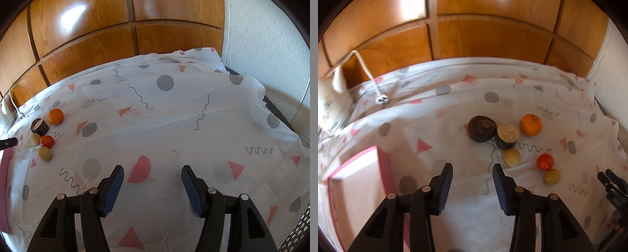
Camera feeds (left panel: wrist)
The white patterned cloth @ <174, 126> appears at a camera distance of 0.170 metres.
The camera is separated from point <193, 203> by 0.075 metres.
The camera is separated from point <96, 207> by 0.059 metres.
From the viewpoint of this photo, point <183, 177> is 0.110 metres away.
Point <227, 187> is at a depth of 0.108 metres.
